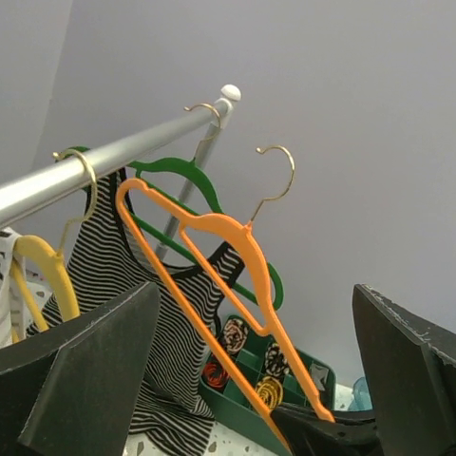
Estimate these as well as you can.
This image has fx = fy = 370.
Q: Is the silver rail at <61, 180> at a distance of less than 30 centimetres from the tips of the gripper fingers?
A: yes
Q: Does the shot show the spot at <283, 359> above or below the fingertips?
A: below
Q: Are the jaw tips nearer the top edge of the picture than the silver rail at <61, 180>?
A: no
